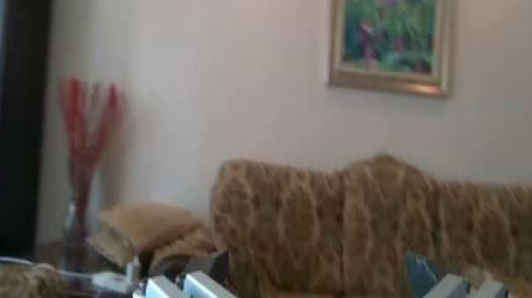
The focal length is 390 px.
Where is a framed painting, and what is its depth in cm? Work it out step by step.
Pixel: (391, 4)
Opposite edges: (332, 21), (450, 28)
Size in the image = sqrt((450 - 332)**2 + (28 - 21)**2) = 118 px
True size ~ 77.6 cm
Depth = focal length * true size / size in the image = 390 * 77.6 / 118 = 256.5 cm
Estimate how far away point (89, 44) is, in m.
2.47
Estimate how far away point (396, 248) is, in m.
2.12
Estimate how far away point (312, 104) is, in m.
2.50
